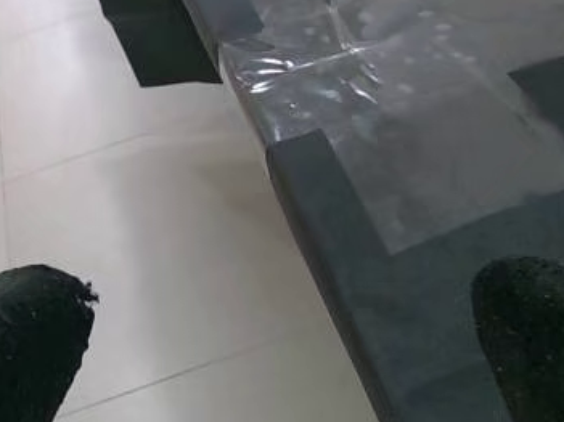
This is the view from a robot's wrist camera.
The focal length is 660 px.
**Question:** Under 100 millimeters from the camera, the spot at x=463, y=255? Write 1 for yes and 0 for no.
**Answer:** 0

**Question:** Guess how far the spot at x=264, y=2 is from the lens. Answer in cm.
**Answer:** The estimated depth of the spot at x=264, y=2 from the camera is 35.8 centimeters.

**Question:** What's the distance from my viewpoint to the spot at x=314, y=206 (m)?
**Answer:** Looking through the camera, the spot at x=314, y=206 is about 0.250 meters away.

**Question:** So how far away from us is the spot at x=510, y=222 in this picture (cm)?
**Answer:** Along the camera's viewing axis, the spot at x=510, y=222 is 23.4 centimeters out.

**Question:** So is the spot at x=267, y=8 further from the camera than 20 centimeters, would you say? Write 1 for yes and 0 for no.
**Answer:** 1

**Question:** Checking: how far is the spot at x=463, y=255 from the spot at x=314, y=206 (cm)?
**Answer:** The segment joining the spot at x=463, y=255 and the spot at x=314, y=206 has a length of 5.7 centimeters.

